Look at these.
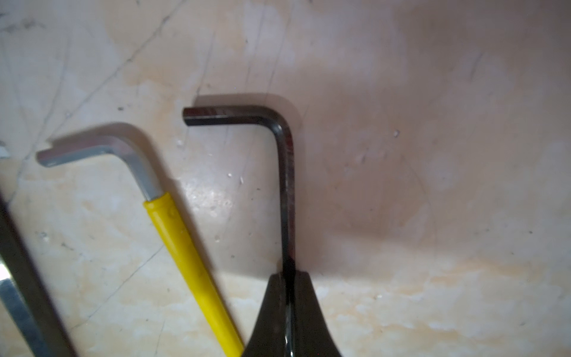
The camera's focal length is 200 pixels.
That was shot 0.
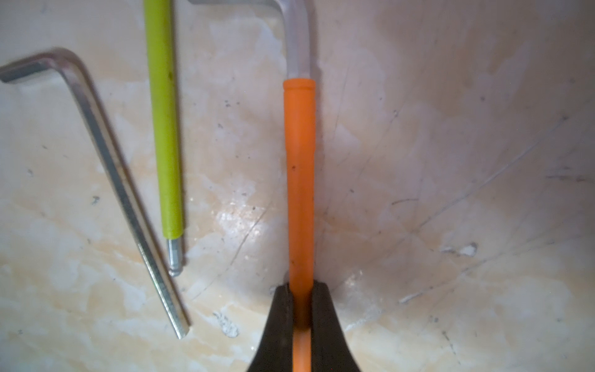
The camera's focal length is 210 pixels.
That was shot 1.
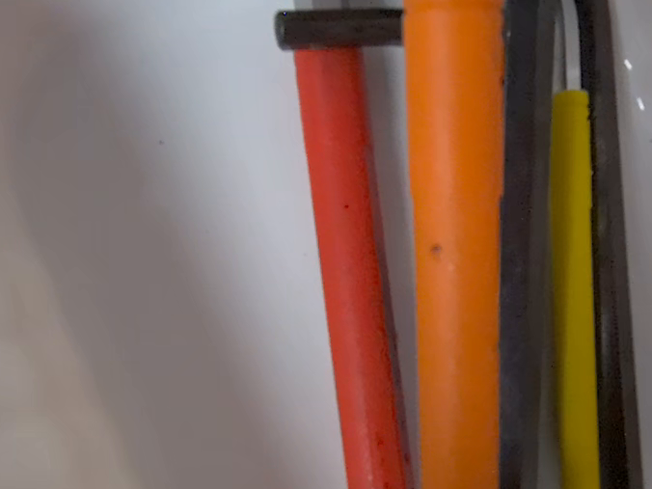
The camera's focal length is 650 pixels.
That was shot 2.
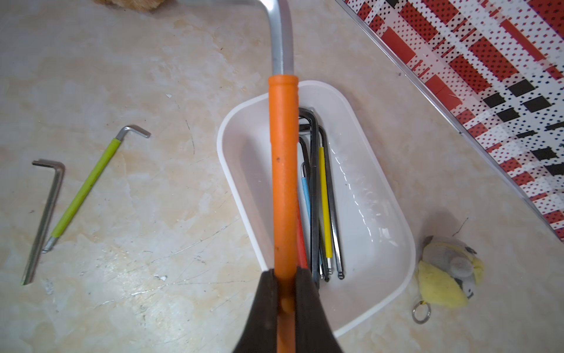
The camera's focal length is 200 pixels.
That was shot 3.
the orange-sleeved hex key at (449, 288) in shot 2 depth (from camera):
7.5 cm
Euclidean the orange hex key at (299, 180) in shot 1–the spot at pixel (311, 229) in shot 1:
1.9 cm
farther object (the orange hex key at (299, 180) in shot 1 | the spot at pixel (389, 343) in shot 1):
The spot at pixel (389, 343) in shot 1
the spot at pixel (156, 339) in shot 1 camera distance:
11.0 cm
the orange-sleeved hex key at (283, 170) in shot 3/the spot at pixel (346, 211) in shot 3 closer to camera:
The orange-sleeved hex key at (283, 170) in shot 3
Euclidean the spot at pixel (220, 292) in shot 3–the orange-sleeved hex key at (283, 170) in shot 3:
23.1 cm
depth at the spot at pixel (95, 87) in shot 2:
14.1 cm
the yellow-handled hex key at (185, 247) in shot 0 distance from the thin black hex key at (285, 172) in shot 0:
5.3 cm
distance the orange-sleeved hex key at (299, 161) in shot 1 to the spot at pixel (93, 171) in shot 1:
9.1 cm
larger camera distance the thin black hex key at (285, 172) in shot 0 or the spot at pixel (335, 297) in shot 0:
The spot at pixel (335, 297) in shot 0
